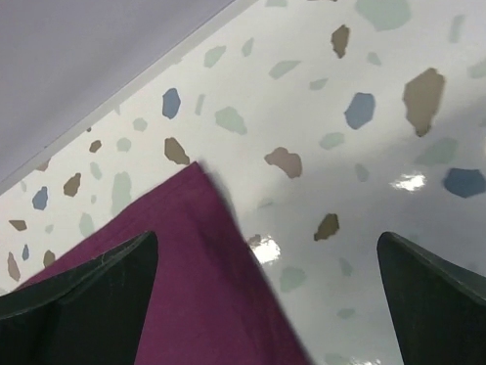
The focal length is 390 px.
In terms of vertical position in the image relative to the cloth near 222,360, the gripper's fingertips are further up.
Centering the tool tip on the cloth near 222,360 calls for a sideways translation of 2.4 cm to the left.
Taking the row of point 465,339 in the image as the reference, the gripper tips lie above it.
